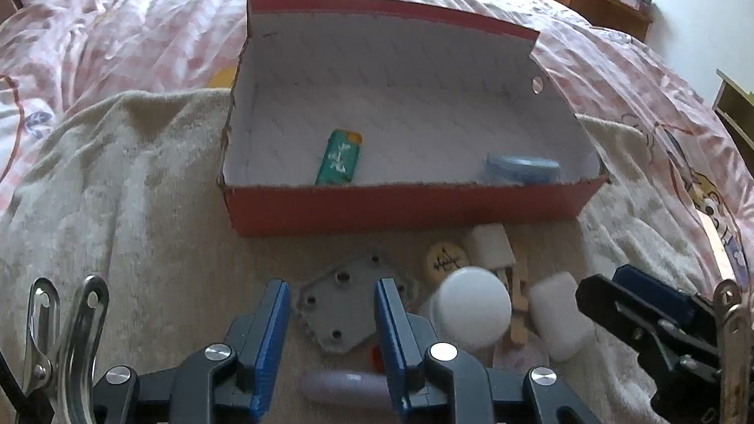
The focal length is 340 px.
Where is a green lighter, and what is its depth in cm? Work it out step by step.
Pixel: (340, 158)
Opposite edges: (323, 155), (356, 165)
Span in pixels = √((356 - 323)² + (165 - 155)²) = 34 px
Real span ≈ 2.4 cm
Distance from the camera = focal length · real span / span in pixels = 340 · 2.4 / 34 = 24.0 cm
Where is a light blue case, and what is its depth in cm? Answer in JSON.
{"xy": [521, 168], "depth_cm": 18.4}
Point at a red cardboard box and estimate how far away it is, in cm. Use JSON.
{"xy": [405, 211], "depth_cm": 19.3}
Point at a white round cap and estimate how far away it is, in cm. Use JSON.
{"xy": [469, 314], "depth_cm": 14.3}
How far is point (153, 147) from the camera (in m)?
0.250
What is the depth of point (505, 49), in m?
0.277
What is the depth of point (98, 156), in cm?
23.0
